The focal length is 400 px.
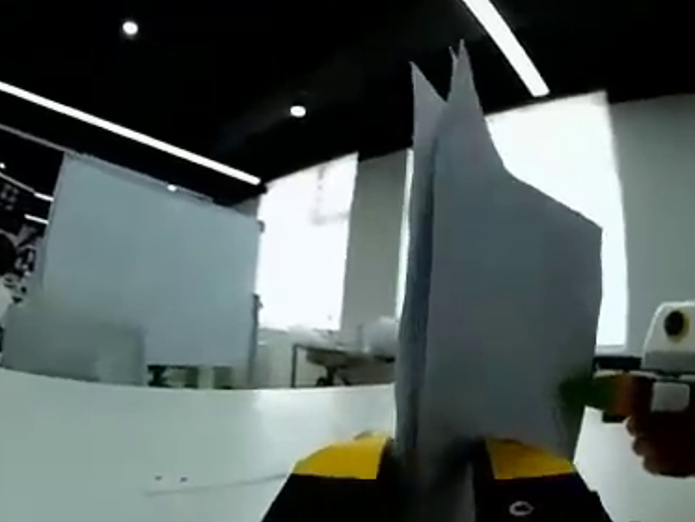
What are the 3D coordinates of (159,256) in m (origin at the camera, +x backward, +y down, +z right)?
(-1.242, -0.014, -0.653)

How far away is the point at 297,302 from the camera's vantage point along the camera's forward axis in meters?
4.01

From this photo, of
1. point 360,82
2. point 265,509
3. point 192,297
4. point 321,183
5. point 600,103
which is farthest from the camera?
point 321,183

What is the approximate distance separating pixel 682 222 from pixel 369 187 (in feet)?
8.65

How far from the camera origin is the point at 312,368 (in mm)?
3486

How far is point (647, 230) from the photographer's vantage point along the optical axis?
1.87 metres

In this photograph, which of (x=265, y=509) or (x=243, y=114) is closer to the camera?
(x=265, y=509)

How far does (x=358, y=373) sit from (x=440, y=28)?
2.57 m

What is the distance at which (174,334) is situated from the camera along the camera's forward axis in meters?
1.28

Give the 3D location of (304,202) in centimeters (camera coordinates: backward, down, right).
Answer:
(-431.3, -64.1, -48.2)

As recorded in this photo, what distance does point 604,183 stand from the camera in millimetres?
2120

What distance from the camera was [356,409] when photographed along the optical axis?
3.267 ft

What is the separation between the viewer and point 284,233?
444.7cm

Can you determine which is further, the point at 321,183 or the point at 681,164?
the point at 321,183

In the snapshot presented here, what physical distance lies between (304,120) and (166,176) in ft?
8.52

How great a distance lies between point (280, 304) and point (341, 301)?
0.94m

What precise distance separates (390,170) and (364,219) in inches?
19.63

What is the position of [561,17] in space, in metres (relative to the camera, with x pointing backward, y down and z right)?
(-1.873, -1.574, 1.279)

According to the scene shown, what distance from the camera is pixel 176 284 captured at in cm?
129.4

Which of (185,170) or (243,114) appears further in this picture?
(185,170)

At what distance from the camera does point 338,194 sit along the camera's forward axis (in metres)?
3.93

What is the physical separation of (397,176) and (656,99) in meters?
2.24

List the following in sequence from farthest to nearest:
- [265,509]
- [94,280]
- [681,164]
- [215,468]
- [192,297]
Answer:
1. [681,164]
2. [192,297]
3. [94,280]
4. [215,468]
5. [265,509]
